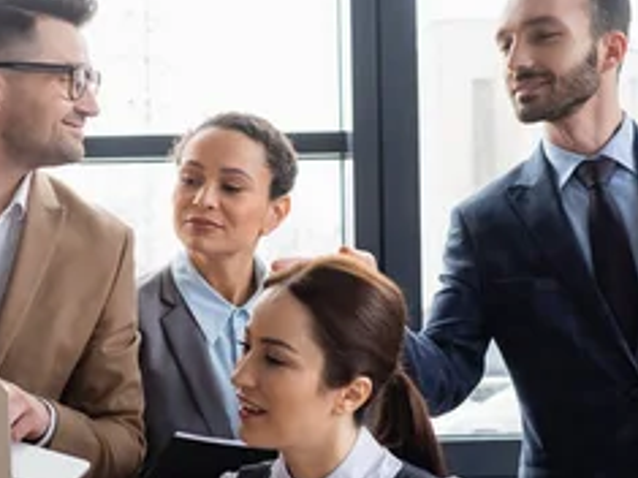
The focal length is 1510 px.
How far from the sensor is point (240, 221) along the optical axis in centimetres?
241

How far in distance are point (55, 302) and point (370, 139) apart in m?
1.28

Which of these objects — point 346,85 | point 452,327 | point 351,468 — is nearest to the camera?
point 351,468

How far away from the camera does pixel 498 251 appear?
234 cm

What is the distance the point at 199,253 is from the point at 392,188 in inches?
39.8

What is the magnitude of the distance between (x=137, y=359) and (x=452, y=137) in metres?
1.34

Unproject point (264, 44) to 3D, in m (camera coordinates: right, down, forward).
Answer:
(-0.12, -0.44, 3.43)

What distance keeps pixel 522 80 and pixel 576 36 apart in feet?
0.32

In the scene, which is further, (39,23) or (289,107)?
(289,107)

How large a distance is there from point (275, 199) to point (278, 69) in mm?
971

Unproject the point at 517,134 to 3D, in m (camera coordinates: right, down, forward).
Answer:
(0.45, -0.24, 3.50)

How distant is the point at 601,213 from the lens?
7.53 ft

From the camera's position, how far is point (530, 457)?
238 cm

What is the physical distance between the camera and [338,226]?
3435mm

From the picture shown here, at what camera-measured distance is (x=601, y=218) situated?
90.3 inches

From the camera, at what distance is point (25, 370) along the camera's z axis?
221cm

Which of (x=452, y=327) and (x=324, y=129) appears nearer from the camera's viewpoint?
(x=452, y=327)

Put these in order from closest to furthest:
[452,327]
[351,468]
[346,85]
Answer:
[351,468], [452,327], [346,85]

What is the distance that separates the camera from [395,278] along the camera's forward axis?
335 cm

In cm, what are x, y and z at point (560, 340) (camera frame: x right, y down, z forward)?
(36, 15, 229)

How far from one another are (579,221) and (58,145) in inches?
31.2

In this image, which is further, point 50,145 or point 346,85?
point 346,85

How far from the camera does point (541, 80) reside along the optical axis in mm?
2242
